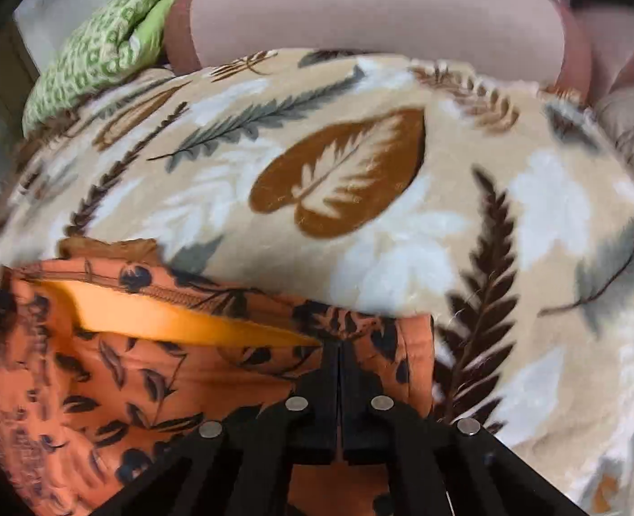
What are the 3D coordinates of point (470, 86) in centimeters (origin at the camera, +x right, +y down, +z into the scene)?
(15.1, -17.8, 21.0)

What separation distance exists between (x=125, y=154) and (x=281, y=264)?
25.4cm

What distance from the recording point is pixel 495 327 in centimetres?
11.5

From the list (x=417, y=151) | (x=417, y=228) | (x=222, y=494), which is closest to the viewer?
(x=222, y=494)

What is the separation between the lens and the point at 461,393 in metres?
0.104

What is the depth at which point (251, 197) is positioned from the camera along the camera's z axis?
0.179 metres

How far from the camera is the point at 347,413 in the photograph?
2.76 inches

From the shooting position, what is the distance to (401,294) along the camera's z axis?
13.4cm

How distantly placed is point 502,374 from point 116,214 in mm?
304

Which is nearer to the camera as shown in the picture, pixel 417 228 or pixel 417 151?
pixel 417 228

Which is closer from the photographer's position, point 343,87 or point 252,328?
point 252,328

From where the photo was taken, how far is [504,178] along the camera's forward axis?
0.507 ft

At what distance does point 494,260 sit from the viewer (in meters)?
0.132

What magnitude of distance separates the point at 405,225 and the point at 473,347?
0.077 m

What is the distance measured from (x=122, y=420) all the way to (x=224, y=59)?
0.500 metres

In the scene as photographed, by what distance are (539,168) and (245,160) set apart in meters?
0.226

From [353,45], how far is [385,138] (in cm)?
25.1

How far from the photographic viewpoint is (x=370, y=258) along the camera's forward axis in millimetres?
146

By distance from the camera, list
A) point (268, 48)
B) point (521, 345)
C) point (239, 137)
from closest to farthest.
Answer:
1. point (521, 345)
2. point (239, 137)
3. point (268, 48)

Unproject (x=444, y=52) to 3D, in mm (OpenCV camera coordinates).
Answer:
(169, -290, 277)

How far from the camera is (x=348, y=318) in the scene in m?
0.120

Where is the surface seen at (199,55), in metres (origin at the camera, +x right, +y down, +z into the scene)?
(-0.215, -0.362, 0.365)

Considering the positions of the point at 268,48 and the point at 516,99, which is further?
the point at 268,48
